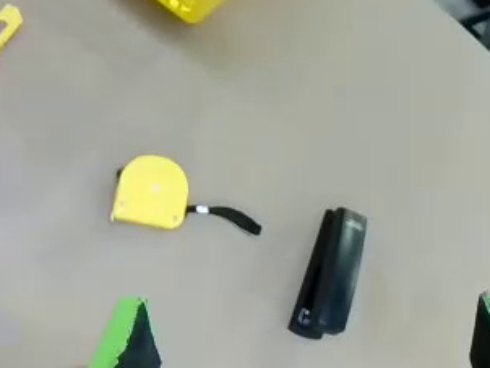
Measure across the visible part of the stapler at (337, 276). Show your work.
True size ≈ 4.6 cm
Edge pixels: (308, 267), (356, 283)
Size in the image = √((356 - 308)² + (283 - 267)²) = 51 px
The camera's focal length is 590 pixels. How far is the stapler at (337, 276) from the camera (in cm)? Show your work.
Depth = focal length · true size / size in the image = 590 · 4.6 / 51 = 53.2 cm
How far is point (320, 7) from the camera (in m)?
0.612
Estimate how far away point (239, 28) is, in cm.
56.5
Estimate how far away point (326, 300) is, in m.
0.483
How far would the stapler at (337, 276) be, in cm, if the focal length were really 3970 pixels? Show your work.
Depth = focal length · true size / size in the image = 3970 · 4.6 / 51 = 358.1 cm
